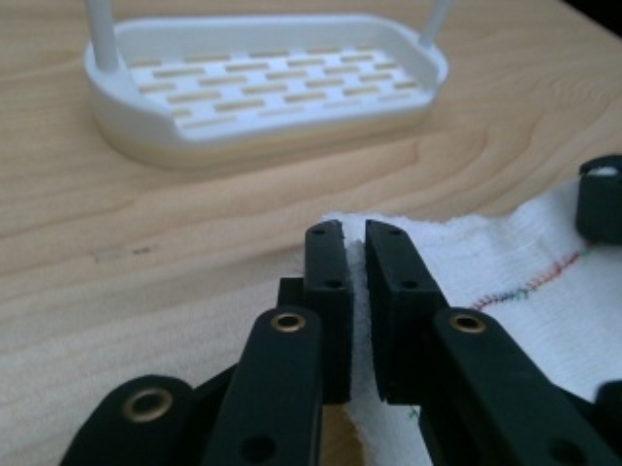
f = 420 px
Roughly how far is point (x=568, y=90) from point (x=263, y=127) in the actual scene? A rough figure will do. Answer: around 242 mm
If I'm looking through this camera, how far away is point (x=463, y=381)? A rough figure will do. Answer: around 57 mm
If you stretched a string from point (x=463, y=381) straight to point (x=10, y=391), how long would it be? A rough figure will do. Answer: around 105 mm
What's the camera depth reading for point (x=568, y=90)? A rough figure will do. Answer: around 290 mm
